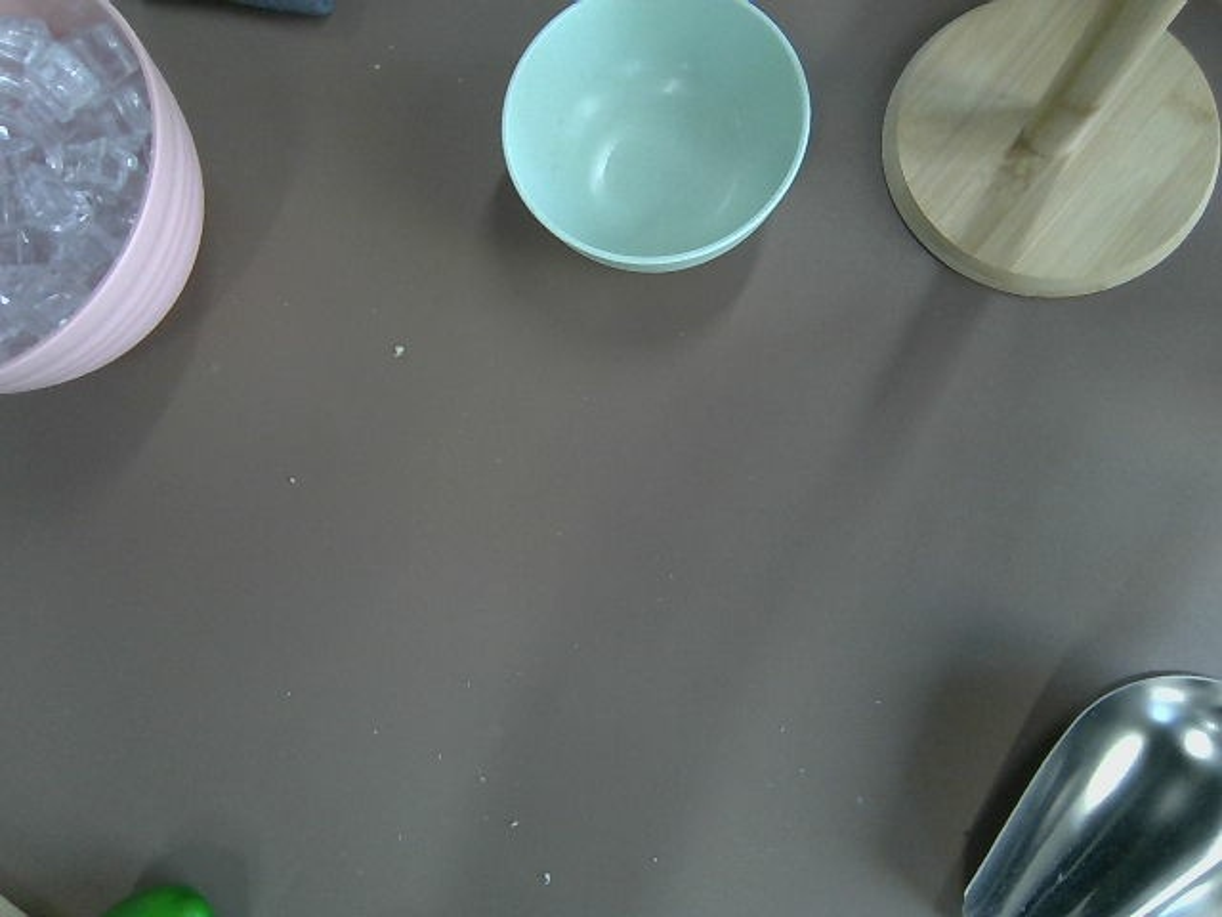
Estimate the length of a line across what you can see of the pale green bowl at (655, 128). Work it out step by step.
Physical size ≈ 13.3 cm
Edges: (503, 135), (808, 135)
Size in pixels = 808 - 503 = 305 px
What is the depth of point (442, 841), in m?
0.401
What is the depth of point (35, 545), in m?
0.446
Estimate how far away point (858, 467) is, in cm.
40.7
